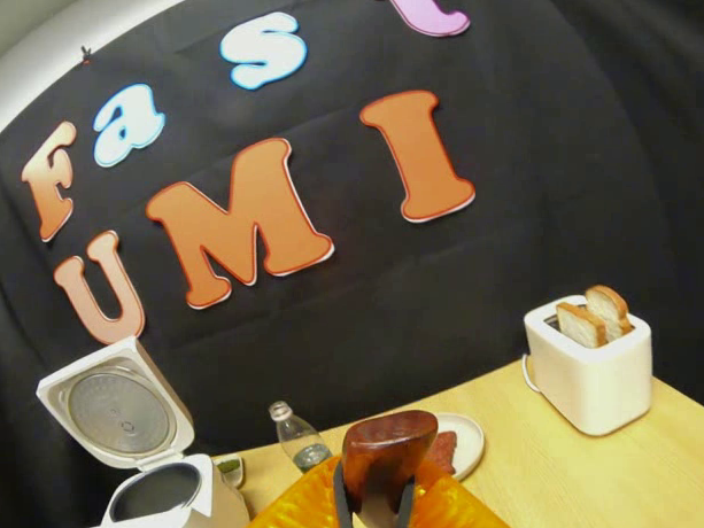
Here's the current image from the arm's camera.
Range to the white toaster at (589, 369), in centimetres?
34.2

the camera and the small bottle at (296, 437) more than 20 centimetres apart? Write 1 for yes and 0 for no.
1

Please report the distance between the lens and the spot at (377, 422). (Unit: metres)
0.109

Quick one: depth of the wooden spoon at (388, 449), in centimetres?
9.7

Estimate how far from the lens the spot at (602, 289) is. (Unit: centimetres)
38.8

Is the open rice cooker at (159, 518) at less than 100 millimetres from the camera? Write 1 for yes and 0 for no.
0

